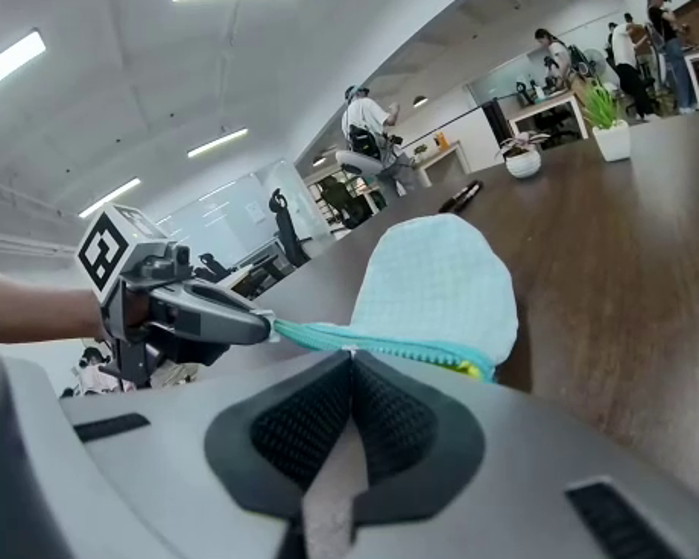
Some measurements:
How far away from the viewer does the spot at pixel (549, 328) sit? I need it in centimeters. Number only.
12
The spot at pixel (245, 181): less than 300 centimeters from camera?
no
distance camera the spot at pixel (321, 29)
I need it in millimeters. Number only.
2220
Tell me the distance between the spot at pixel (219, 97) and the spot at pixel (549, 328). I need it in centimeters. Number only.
515
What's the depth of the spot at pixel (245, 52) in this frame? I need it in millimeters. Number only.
2351
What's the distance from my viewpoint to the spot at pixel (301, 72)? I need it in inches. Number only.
121
